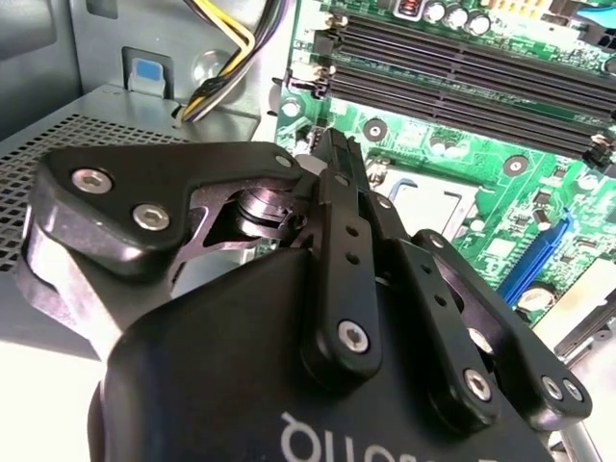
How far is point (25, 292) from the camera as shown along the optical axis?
0.277ft

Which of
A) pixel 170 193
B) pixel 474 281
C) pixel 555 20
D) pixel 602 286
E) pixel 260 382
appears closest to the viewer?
pixel 260 382

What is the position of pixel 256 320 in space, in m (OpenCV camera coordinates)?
(-0.009, 0.017, 0.072)

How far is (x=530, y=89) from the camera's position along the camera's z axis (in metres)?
0.17

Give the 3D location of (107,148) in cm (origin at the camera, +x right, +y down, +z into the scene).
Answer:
(-4.4, -1.8, 8.3)

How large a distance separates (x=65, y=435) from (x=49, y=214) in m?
0.08

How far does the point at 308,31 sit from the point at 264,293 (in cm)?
12.3

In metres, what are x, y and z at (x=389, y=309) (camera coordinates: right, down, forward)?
(0.021, 0.020, 0.094)

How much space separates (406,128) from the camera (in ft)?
0.63

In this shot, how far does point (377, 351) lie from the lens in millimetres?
70

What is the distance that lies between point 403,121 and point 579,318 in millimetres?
170

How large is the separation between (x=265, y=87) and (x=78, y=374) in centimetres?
15.5

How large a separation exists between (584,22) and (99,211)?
0.607 feet

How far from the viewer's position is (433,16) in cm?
15.1

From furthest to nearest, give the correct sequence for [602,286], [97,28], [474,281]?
[602,286], [97,28], [474,281]

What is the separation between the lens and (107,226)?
0.07m

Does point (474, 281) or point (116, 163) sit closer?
point (116, 163)

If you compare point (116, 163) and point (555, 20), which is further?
point (555, 20)

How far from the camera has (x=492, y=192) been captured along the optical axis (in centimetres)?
20.4

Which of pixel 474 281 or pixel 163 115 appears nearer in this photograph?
pixel 474 281

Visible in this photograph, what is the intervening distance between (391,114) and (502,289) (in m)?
0.14

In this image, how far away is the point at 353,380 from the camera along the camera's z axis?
0.215 ft

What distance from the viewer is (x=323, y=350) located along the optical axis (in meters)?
0.07
